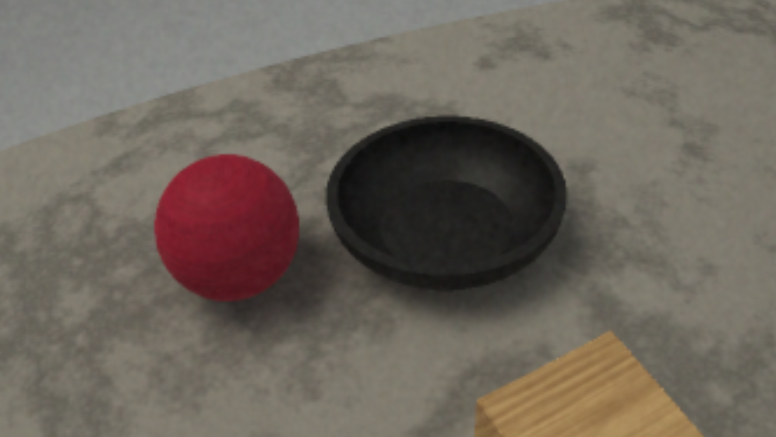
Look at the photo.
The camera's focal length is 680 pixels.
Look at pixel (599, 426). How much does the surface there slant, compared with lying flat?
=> About 0°
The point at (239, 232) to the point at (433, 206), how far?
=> About 3.8 inches
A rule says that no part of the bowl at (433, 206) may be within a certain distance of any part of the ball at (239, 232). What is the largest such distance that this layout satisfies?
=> About 0.5 inches
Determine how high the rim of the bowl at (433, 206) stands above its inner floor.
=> About 0.8 inches
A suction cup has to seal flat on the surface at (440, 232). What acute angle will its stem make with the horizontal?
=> About 90°
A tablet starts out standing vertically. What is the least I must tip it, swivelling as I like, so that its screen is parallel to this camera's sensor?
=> About 43°
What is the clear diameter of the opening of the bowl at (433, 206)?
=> About 3.5 inches
